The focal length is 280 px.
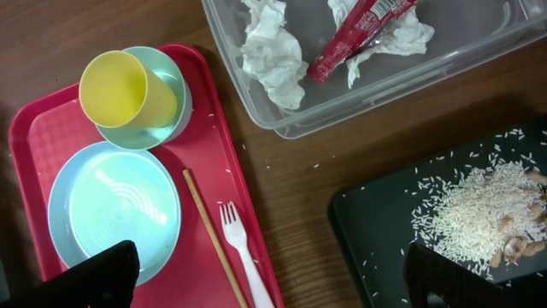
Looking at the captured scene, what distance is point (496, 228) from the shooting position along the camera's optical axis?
11.42 inches

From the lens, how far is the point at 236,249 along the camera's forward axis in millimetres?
331

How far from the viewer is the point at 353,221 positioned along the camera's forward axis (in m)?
0.315

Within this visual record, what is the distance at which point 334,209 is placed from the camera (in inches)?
12.50

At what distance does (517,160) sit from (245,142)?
0.296 meters

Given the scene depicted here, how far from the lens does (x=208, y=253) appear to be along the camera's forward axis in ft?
1.109

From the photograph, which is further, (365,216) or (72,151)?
(72,151)

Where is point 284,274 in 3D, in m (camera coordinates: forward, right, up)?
(0.327, 0.016, -0.143)

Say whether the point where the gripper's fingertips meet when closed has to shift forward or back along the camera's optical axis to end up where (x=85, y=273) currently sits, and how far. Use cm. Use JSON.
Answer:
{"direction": "back", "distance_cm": 2.6}

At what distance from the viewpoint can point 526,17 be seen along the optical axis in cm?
29.3

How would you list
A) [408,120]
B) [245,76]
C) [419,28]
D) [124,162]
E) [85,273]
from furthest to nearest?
1. [124,162]
2. [408,120]
3. [419,28]
4. [245,76]
5. [85,273]

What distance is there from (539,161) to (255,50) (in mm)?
321

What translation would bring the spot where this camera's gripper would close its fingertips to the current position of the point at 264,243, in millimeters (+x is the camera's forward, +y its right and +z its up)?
(228, -7, -70)

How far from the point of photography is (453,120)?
0.305 metres

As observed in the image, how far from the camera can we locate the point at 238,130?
34.1 cm

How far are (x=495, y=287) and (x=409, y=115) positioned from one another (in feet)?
0.916

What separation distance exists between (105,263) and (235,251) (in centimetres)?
27.0

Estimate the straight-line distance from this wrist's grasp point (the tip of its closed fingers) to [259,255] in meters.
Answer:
0.248

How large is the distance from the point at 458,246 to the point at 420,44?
0.221m

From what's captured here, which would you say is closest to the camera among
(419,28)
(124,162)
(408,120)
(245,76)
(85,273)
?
(85,273)

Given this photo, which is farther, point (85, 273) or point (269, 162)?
point (269, 162)

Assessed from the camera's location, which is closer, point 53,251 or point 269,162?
point 269,162

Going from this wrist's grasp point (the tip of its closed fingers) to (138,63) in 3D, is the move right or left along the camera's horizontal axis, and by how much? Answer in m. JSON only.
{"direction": "left", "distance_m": 0.131}

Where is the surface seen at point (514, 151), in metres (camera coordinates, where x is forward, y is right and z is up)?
(0.291, 0.259, 0.002)

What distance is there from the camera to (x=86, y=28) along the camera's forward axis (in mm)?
379

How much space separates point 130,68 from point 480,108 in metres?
0.381

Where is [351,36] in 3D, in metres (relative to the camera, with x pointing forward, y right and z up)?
(0.292, 0.085, 0.123)
